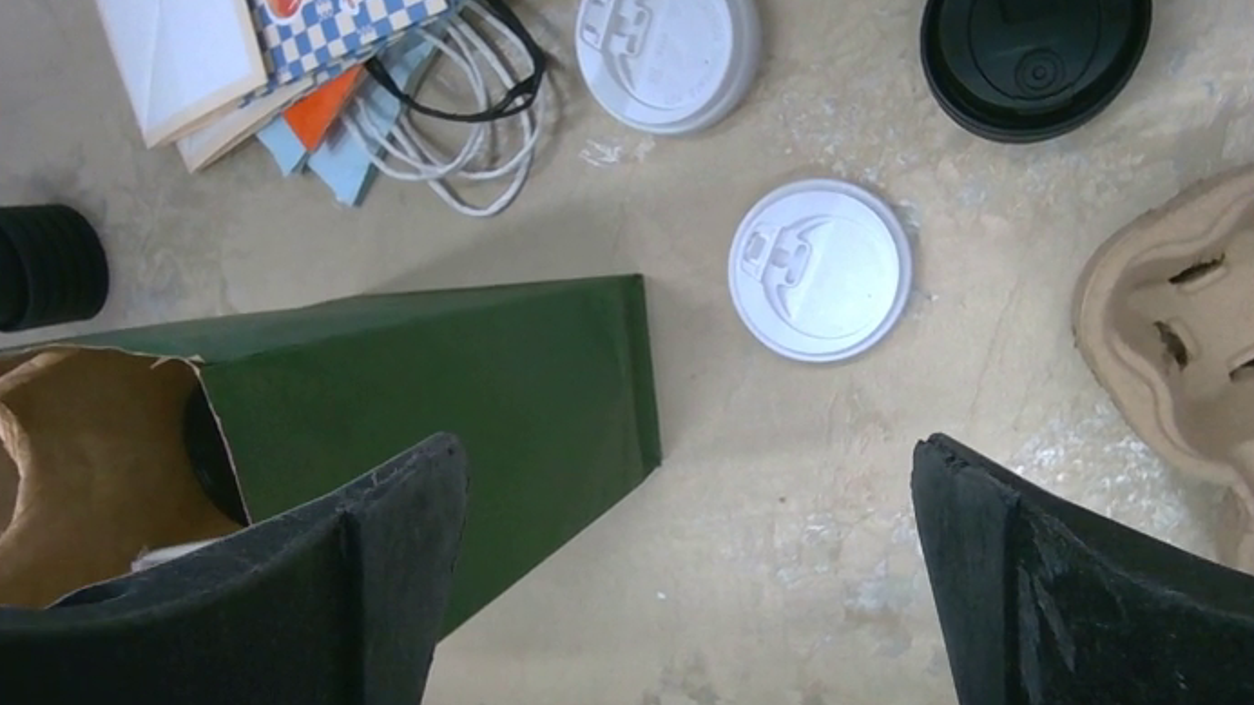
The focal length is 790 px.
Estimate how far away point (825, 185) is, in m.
0.375
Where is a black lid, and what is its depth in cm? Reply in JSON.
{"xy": [1037, 17], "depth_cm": 31.0}
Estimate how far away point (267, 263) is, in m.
0.529
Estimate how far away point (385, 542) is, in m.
0.109
